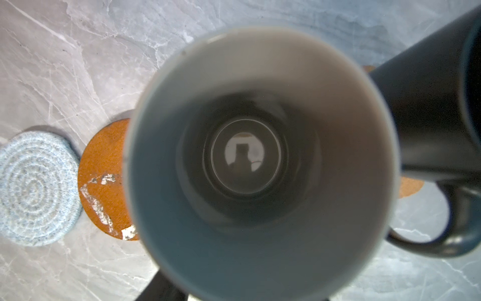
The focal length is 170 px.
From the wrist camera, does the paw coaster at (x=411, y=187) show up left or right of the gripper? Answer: Right, judging by the image.
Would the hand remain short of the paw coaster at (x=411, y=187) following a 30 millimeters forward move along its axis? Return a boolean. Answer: true
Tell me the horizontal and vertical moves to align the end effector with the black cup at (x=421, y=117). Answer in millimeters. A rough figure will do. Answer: Needs 86 millimeters right and 64 millimeters up to point at the black cup at (x=421, y=117).
